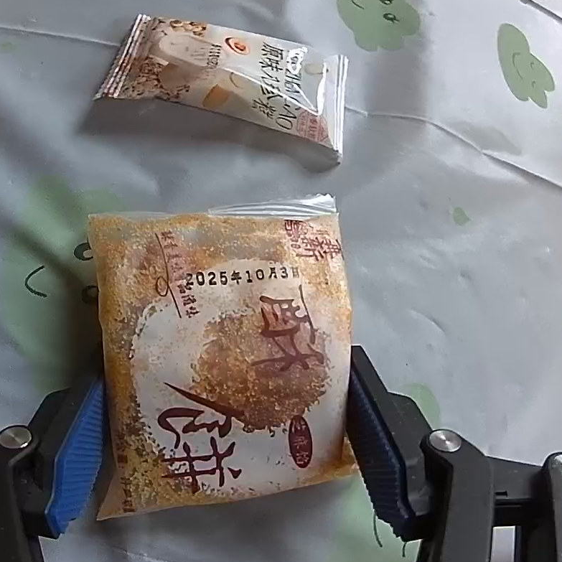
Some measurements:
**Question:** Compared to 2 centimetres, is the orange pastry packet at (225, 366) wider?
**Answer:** yes

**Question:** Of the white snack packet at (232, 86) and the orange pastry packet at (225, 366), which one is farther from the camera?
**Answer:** the white snack packet

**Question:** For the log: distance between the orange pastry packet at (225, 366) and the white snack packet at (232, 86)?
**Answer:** about 9 centimetres

